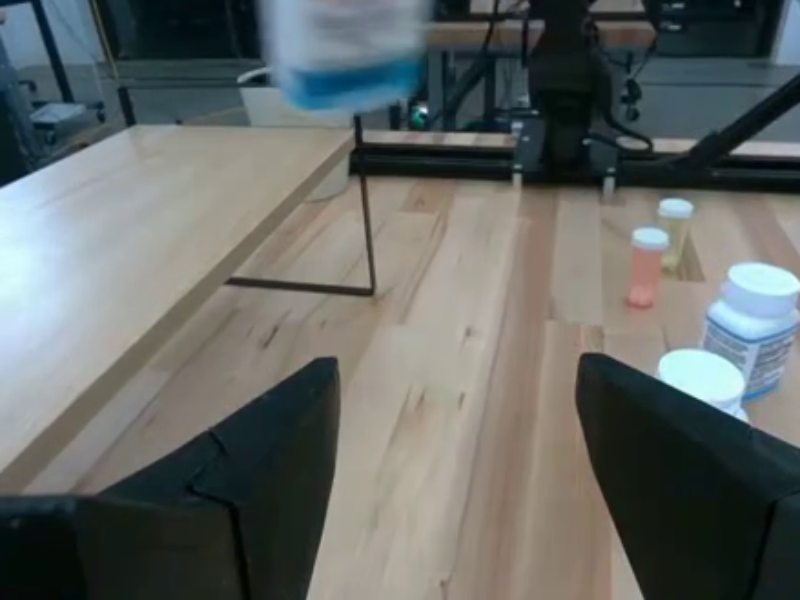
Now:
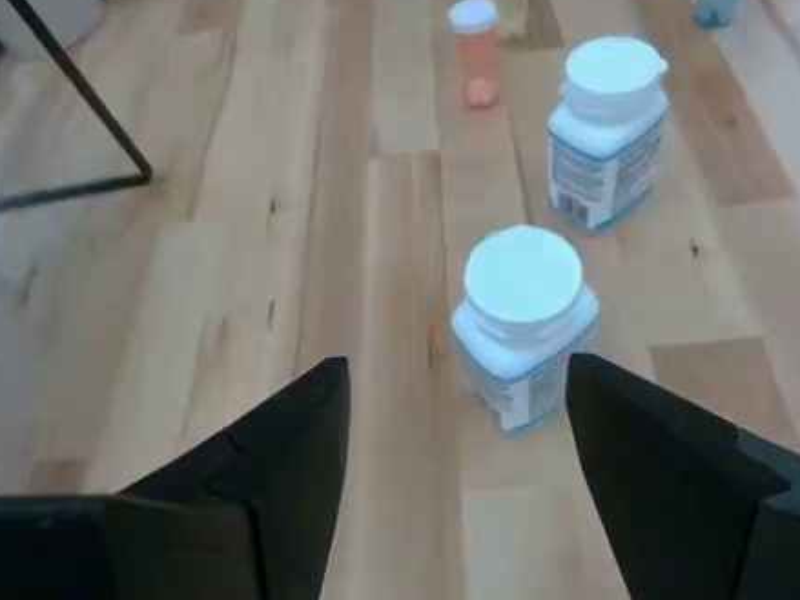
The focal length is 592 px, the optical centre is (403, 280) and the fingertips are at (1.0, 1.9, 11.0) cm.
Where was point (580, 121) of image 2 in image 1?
[733, 310]
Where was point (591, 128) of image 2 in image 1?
[742, 316]
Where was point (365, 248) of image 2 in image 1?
[540, 376]
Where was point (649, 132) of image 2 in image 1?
[785, 333]
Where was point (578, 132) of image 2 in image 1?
[731, 317]
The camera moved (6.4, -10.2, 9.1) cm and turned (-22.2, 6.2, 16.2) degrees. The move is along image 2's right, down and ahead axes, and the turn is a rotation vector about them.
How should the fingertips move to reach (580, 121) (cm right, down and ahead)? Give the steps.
Same point in image 1: (733, 310)
Lens distortion: small
With the camera's turn undone = (733, 310) rotated by (22.2, -6.2, -16.2) degrees = (640, -10)
Parallax in y = -10 − 121 = -131 px
Pixels from centre = -10 − 280 = -290 px
Depth = (focal length × move down − pixels from centre × move ahead) / parallax = (592 × (-10.2) − (-290) × 9.1) / (-131) = (-6038.4 − (-2639)) / (-131) = -3399.4 / (-131) = 25.9 cm
Right of the camera = (x − centre x) × depth / focal length = (580 − 403) × 25.9 / 592 = 7.7 cm
Down from the camera = (y − centre y) × depth / focal length = (121 − 280) × 25.9 / 592 = -7.0 cm
From the fingertips = (right, down, depth) − fingertips = (7.7, -7.0, 25.9) − (1.0, 1.9, 11.0) = (6.7, -8.9, 14.9) cm
Would the fingertips close on that exact spot? no
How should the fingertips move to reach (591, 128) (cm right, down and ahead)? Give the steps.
Same point in image 1: (742, 316)
Lens distortion: small
With the camera's turn undone = (742, 316) rotated by (22.2, -6.2, -16.2) degrees = (649, -6)
Parallax in y = -6 − 128 = -134 px
Pixels from centre = -6 − 280 = -286 px
Depth = (focal length × move down − pixels from centre × move ahead) / parallax = (592 × (-10.2) − (-286) × 9.1) / (-134) = (-6038.4 − (-2602.6)) / (-134) = -3435.8 / (-134) = 25.6 cm
Right of the camera = (x − centre x) × depth / focal length = (591 − 403) × 25.6 / 592 = 8.1 cm
Down from the camera = (y − centre y) × depth / focal length = (128 − 280) × 25.6 / 592 = -6.6 cm
From the fingertips = (right, down, depth) − fingertips = (8.1, -6.6, 25.6) − (1.0, 1.9, 11.0) = (7.1, -8.5, 14.6) cm
Would the fingertips close on that exact spot? no
